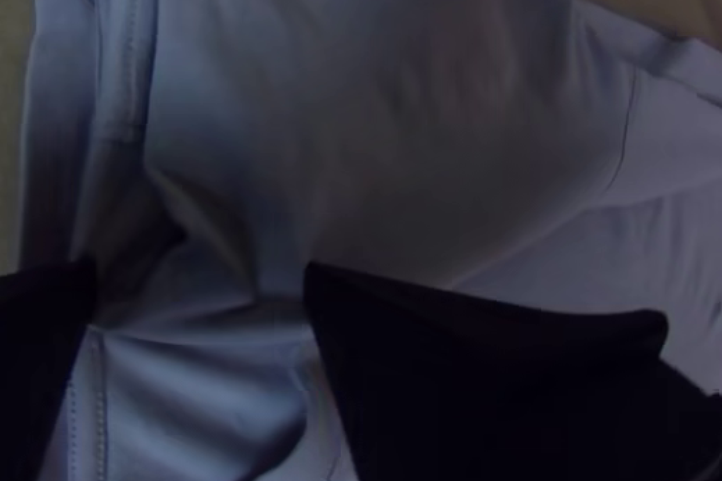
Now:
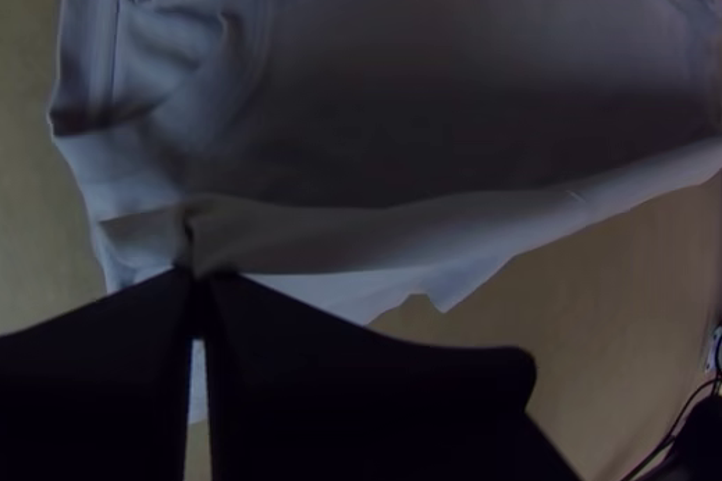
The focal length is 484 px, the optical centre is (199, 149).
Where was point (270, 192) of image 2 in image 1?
out of view
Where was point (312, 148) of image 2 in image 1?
out of view
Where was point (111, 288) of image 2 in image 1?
out of view
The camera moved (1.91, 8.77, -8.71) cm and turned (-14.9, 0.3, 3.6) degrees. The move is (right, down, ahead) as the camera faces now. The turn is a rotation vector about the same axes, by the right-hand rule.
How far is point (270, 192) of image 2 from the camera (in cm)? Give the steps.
In image 1: out of view, so can't triangulate
Depth ≈ 20.2 cm
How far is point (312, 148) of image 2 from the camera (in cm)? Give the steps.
In image 1: out of view, so can't triangulate
Depth ≈ 20.8 cm
